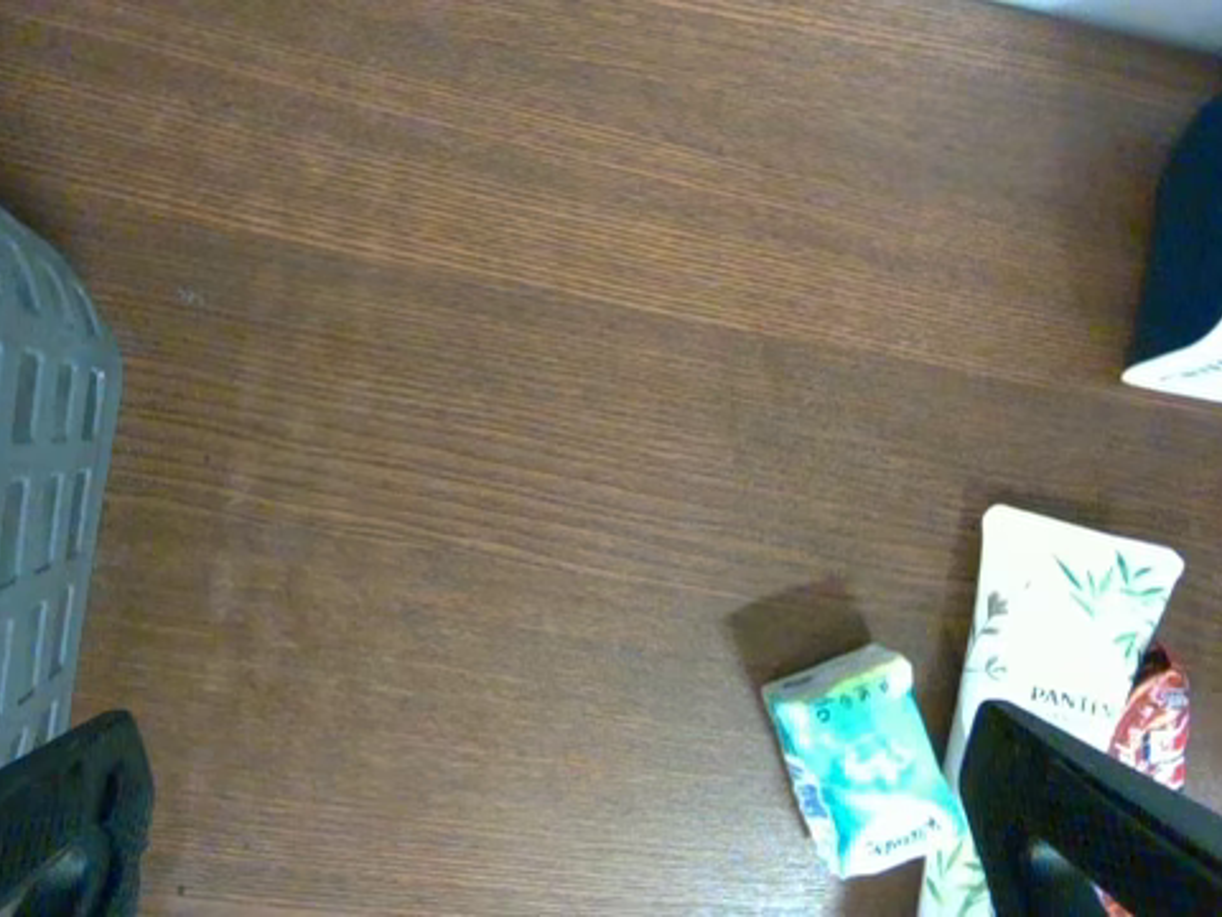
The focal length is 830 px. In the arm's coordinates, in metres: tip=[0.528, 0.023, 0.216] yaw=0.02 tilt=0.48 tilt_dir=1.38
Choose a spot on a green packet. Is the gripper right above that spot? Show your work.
Green packet: pixel (879, 806)
Spot straight below the gripper: (499, 553)
Gap right in the picture: about 0.136 m
Gap up in the picture: about -0.089 m
Picture right, in the arm's axes = (cos(yaw), sin(yaw)) = (cos(0.02), sin(0.02)) = (1.000, 0.020)
Picture up, in the arm's axes = (-sin(yaw), cos(yaw)) = (-0.020, 1.000)
Move = gap right * picture right + gap up * picture up = 0.136 * (1.000, 0.020) + (-0.089) * (-0.020, 1.000) = (0.138, -0.086) m
Target = tip + move = (0.528, 0.023) + (0.138, -0.086) = (0.666, -0.063) m
Distance to move = sqrt(0.138^2 + (-0.086)^2) = 0.163 m
Lined up (within 0.02 m)? 0.163 >= 0.02, so no
